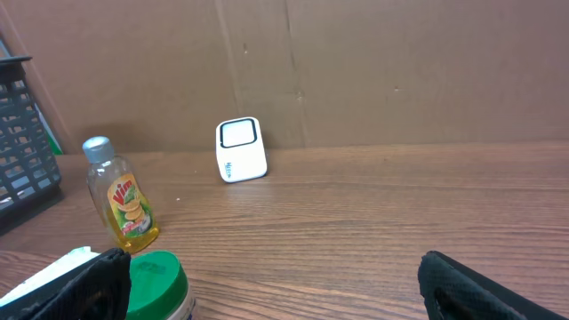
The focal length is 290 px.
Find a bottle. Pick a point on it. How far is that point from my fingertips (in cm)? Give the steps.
Where the fingertips would meet: pixel (281, 264), depth ≈ 9.5 cm
Bottle: pixel (121, 203), depth ≈ 38.0 cm
Ahead = object depth - fingertip depth = 38.0 - 9.5 = 28.5 cm
Right of the fingertips ≈ -21.3 cm
Down from the fingertips ≈ 2.4 cm
Total distance = √(ahead² + right² + down²) = √(28.5² + (-21.3)² + 2.4²) = 35.7 cm
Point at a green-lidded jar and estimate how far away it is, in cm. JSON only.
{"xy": [163, 301], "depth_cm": 22.6}
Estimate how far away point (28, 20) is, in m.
0.747
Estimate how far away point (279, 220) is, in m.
0.425
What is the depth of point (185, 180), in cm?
59.4
